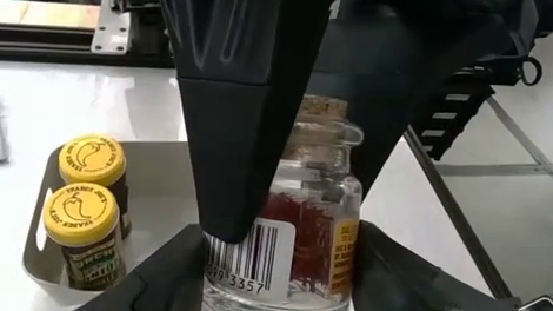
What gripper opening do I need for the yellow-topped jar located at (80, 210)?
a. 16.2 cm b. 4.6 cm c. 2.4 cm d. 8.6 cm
b
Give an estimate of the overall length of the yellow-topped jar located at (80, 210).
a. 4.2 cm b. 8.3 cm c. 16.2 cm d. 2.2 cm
b
